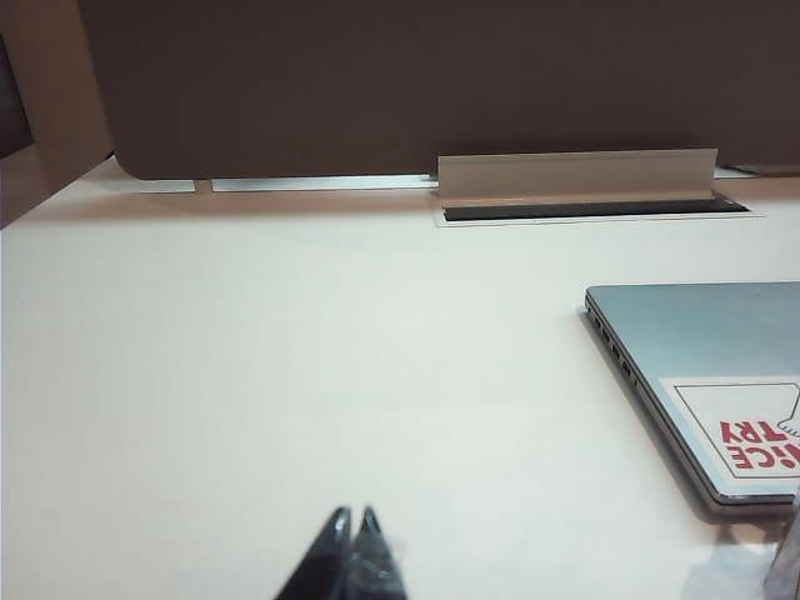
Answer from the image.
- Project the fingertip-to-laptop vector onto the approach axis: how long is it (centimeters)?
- 25.8 cm
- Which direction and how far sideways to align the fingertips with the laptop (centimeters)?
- Right: 20.7 cm
